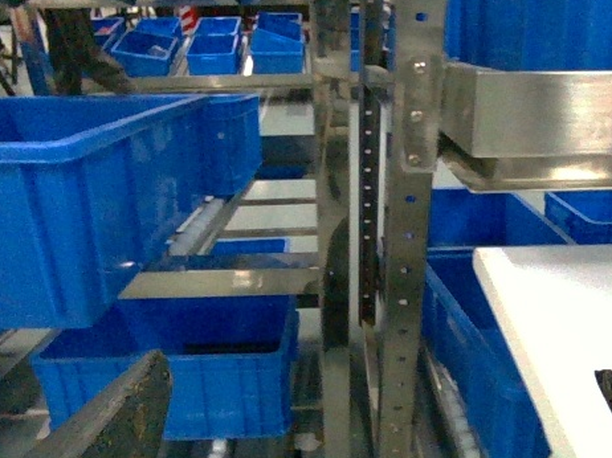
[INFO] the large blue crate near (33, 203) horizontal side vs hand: Left.
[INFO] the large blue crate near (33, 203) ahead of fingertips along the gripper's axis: 32 cm.
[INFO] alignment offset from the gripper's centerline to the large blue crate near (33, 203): Left: 26 cm / down: 12 cm.
